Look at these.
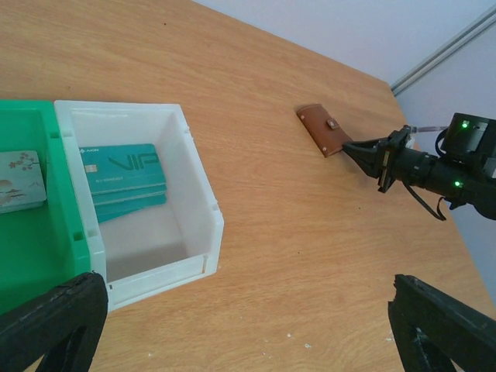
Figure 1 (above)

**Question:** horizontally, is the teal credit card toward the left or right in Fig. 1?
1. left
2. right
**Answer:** 1. left

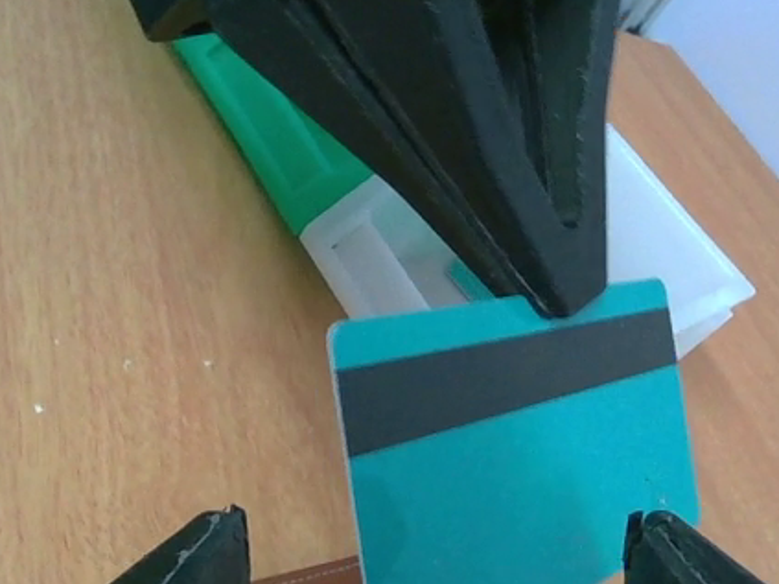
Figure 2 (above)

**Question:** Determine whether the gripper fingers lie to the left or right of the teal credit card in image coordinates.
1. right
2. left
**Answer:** 2. left

